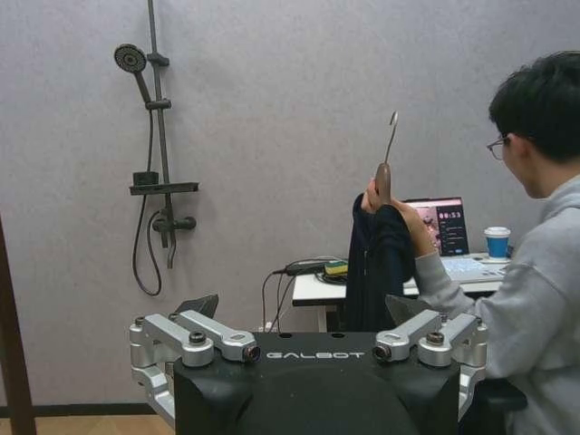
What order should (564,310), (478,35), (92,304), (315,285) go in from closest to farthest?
1. (564,310)
2. (315,285)
3. (478,35)
4. (92,304)

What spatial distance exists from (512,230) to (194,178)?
55.19 inches

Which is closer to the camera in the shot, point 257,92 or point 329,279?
point 329,279

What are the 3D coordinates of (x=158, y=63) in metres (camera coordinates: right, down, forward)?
(-0.544, -0.665, 1.508)

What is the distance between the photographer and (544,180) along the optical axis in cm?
66.0

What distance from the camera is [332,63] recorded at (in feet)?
4.892

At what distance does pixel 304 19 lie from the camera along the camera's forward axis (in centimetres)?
147.9

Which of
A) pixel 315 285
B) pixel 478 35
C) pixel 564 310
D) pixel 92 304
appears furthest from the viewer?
pixel 92 304

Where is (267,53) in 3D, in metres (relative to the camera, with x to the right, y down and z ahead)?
(-0.075, -0.705, 1.507)

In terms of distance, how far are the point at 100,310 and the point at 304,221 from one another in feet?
3.512

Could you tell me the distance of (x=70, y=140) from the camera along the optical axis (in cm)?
161.2

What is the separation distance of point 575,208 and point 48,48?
1973 mm

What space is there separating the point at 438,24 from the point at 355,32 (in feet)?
1.098

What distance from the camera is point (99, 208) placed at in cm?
163.7

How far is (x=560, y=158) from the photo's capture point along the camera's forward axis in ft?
2.080

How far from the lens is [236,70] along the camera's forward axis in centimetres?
152.5

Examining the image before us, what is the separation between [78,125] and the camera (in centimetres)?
160.2

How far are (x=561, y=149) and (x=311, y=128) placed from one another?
1015 millimetres

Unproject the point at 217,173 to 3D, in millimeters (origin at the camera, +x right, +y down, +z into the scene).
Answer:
(-300, -203, 1580)

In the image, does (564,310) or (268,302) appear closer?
(564,310)

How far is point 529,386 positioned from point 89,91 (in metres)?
1.844

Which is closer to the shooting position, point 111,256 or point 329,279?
point 329,279

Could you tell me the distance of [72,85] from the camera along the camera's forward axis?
158.4cm
